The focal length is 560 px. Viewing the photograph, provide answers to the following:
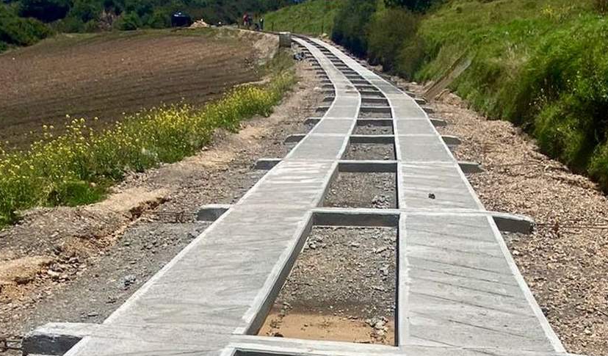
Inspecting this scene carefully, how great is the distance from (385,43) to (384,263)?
2752cm

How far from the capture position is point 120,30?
76165 millimetres

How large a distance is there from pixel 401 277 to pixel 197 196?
3.91 meters

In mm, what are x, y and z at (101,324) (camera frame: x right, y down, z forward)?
(-1363, 994, 3874)

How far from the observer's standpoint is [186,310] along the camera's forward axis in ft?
13.3

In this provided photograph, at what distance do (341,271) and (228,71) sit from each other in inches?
1092

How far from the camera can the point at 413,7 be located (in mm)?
40944

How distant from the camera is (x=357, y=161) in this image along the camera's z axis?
8772 mm

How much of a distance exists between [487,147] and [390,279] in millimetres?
6114

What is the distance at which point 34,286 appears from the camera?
500 cm

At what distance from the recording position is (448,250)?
5047 mm

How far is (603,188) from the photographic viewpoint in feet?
23.5

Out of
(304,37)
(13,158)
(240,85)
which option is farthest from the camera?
(304,37)

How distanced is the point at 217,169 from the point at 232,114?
172 inches

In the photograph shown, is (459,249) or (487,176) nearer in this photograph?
(459,249)

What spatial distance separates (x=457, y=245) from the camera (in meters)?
5.15

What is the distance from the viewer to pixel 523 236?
5704mm

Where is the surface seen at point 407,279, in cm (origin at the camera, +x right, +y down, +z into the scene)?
(84, 82, 451)

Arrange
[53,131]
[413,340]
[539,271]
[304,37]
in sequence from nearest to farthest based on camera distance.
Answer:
[413,340], [539,271], [53,131], [304,37]

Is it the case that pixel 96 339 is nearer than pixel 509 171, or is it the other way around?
pixel 96 339

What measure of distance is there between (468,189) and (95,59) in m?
39.1

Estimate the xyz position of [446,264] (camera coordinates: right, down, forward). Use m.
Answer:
(1.22, 0.74, 4.74)

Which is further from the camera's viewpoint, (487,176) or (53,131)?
(53,131)
